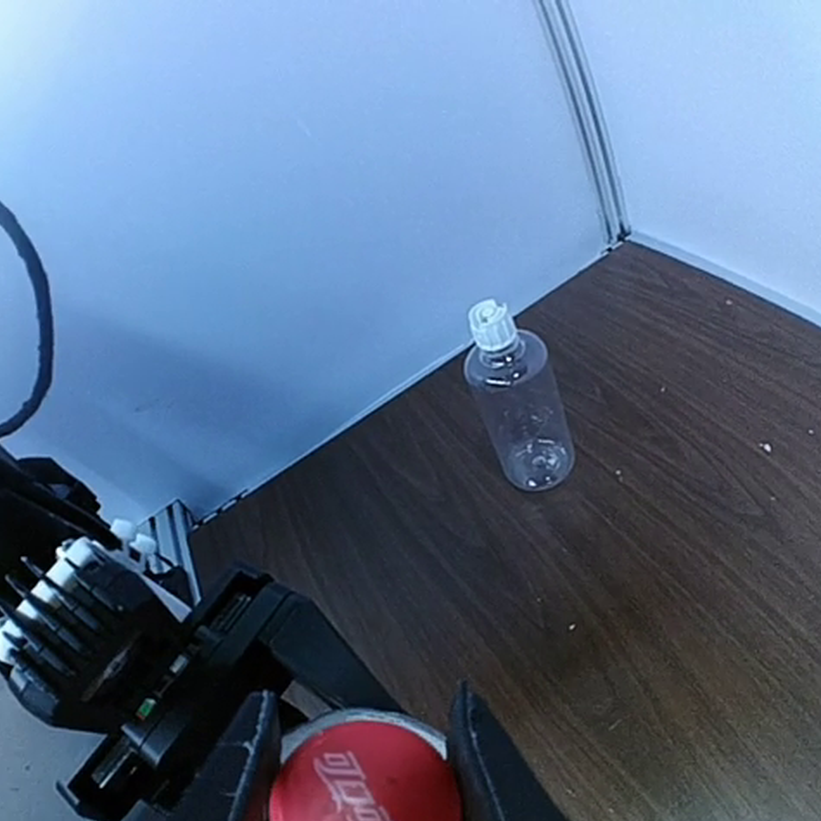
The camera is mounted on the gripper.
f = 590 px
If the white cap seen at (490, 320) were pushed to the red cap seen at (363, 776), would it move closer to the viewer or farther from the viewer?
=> closer
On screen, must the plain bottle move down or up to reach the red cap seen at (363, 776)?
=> down
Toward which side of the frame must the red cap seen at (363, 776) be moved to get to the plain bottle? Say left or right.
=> right
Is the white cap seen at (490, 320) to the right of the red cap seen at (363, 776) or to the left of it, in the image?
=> right
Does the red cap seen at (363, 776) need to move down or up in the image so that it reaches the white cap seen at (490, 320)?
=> up
